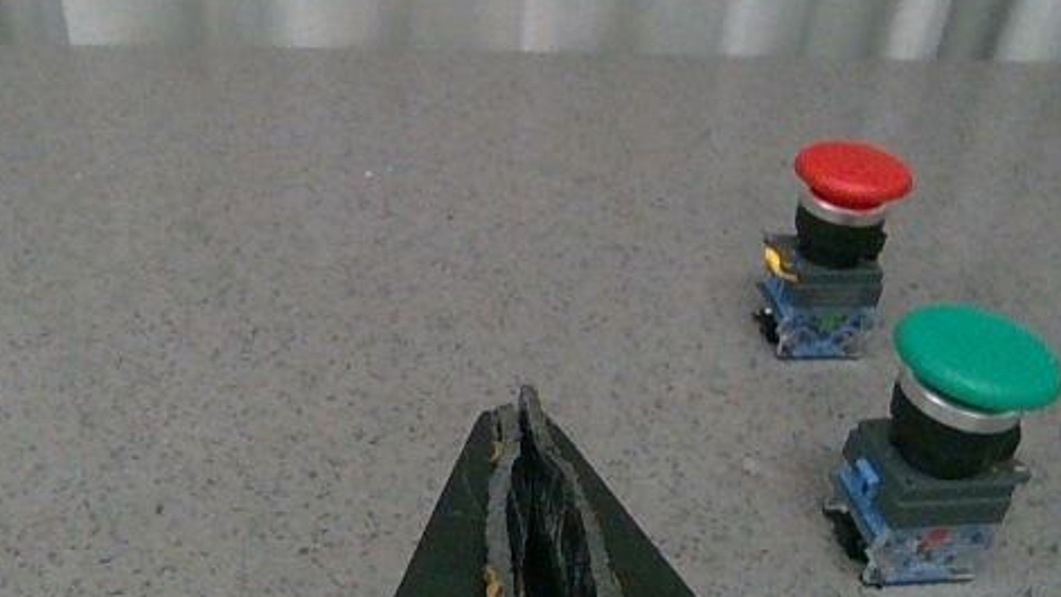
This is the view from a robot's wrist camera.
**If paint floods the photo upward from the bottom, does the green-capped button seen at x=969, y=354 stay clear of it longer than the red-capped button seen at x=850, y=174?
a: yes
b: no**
b

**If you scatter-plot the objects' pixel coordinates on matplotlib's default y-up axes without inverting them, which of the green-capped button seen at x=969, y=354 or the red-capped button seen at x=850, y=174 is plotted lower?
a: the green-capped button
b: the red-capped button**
b

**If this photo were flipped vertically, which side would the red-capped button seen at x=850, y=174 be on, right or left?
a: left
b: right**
b

